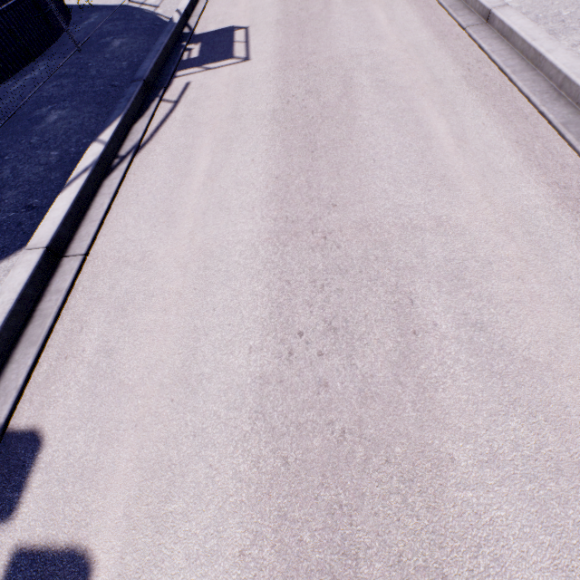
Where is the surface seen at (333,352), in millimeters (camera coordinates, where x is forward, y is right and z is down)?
(2775, 421, 603)

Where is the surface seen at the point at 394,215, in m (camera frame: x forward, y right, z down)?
(3.58, 1.29, -0.92)

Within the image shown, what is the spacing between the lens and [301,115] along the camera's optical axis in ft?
17.0

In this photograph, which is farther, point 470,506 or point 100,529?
point 100,529

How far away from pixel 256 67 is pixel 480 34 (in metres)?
4.55

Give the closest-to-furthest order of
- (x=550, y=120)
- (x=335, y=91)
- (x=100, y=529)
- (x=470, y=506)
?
(x=470, y=506) < (x=100, y=529) < (x=550, y=120) < (x=335, y=91)

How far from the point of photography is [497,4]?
223 inches

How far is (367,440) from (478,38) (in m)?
7.41

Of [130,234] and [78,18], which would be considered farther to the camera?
[78,18]

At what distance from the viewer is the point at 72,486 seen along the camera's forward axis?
252 cm

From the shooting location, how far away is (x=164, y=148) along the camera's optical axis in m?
5.36

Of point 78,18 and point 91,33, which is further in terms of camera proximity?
point 78,18

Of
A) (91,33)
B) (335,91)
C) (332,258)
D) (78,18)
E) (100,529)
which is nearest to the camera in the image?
(100,529)

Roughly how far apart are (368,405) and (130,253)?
357cm

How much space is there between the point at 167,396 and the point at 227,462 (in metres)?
0.88

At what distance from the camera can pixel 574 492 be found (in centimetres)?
198

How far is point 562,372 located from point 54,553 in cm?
432

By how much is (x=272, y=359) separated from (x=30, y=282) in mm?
3299

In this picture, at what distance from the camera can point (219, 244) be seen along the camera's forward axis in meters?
3.80

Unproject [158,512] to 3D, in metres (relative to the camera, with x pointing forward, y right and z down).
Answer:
(2.31, -1.05, 1.77)

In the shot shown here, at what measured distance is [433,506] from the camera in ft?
6.77

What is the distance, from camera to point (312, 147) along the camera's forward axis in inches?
182

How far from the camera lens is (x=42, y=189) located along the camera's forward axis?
5453 mm
